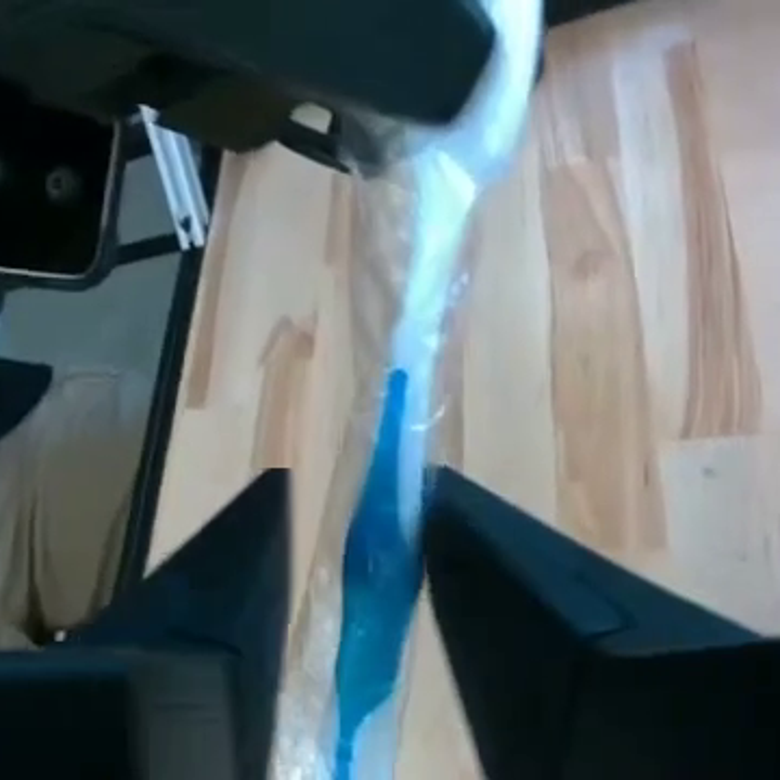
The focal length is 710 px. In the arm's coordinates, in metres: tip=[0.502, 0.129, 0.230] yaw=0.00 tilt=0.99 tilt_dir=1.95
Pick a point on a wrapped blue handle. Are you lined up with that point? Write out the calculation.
Wrapped blue handle: at (375, 566)
Where the gripper would land if it went straight down: (612, 678)
Gap right in the picture ≈ 0.004 m
Gap up in the picture ≈ -0.013 m (measured in the arm's xy plane; from this camera angle, the point appears above the landing spot)
Picture right, in the arm's axes = (cos(yaw), sin(yaw)) = (cos(0.00), sin(0.00)) = (1.000, 0.000)
Picture up, in the arm's axes = (-sin(yaw), cos(yaw)) = (0.000, 1.000)
Move = gap right × picture right + gap up × picture up = 0.004 × (1.000, 0.000) + (-0.013) × (0.000, 1.000) = (0.004, -0.013) m
New position = tip + move = (0.502, 0.129) + (0.004, -0.013) = (0.506, 0.116) m
Length of the move = √(0.004² + (-0.013)²) = 0.014 m
Lined up (within 0.02 m)? 0.014 < 0.02, so yes
